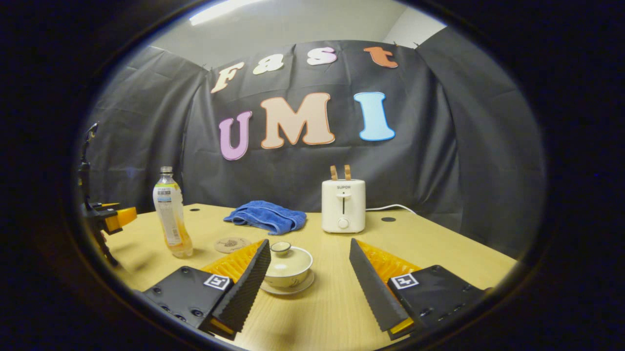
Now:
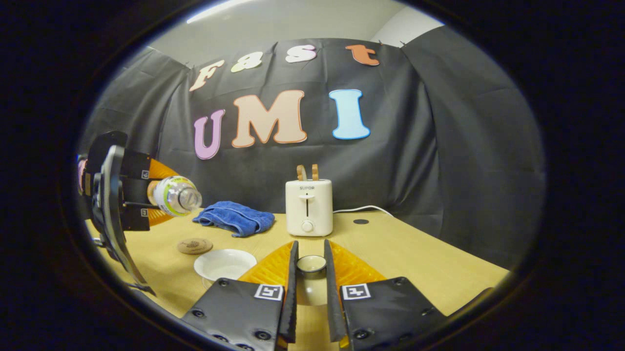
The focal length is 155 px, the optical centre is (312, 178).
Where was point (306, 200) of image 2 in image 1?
[343, 198]
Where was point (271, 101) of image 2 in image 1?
[298, 103]
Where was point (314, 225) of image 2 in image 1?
[349, 222]
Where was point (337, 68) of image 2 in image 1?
[358, 70]
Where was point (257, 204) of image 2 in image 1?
[287, 204]
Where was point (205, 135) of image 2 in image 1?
[231, 136]
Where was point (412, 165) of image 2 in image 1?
[435, 165]
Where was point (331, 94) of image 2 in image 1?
[355, 97]
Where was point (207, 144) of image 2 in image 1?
[234, 145]
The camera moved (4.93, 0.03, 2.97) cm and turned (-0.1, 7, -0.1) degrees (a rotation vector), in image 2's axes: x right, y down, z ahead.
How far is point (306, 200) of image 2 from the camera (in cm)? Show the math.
Same point in image 1: (343, 198)
Lens distortion: small
Corrected for the turn = (343, 198) rotated by (0.1, -7, 0.1) degrees = (324, 197)
Shift in x = 324 - 306 = 18 px
Pixels from centre = 324 - 312 = 12 px
Depth = (focal length * move right - pixels from centre * move ahead) / shift = (155 * 4.93 - 12 * 2.97) / 18 = (764.15 - 35.64) / 18 = 728.51 / 18 = 40.5 cm
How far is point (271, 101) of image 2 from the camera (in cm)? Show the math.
Same point in image 1: (298, 103)
Lens distortion: too large to triangulate
Depth ~ 70.2 cm
